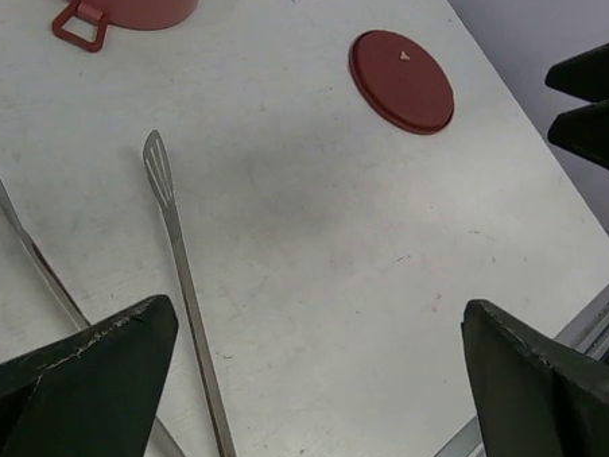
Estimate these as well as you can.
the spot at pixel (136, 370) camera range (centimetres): 13
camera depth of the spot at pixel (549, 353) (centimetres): 10
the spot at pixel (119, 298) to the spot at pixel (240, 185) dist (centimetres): 14
